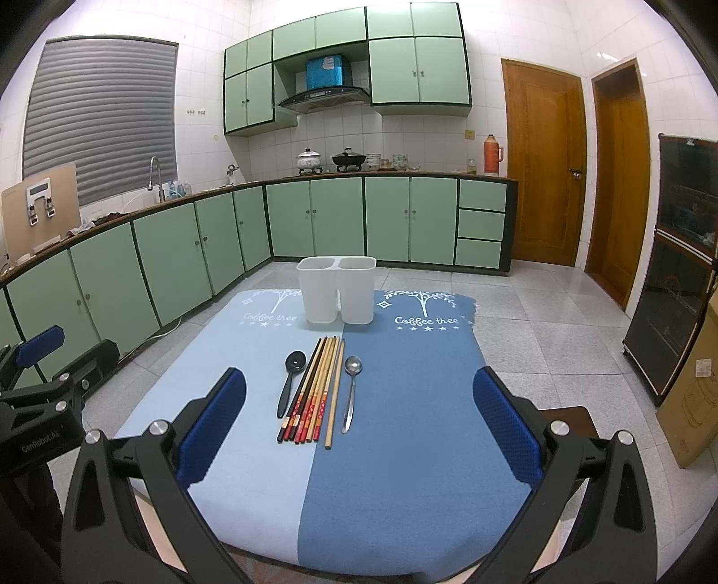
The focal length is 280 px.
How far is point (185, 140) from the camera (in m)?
1.81
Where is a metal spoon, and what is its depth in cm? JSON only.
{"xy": [352, 365], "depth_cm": 43.7}
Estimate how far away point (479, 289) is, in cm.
184.8
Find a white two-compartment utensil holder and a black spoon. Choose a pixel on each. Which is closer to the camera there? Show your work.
White two-compartment utensil holder: at (325, 276), depth ≈ 51.8 cm
Black spoon: at (295, 361), depth ≈ 44.0 cm
Compare the depths: 44.0 < 51.8
Answer: black spoon
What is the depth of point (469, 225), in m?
1.96
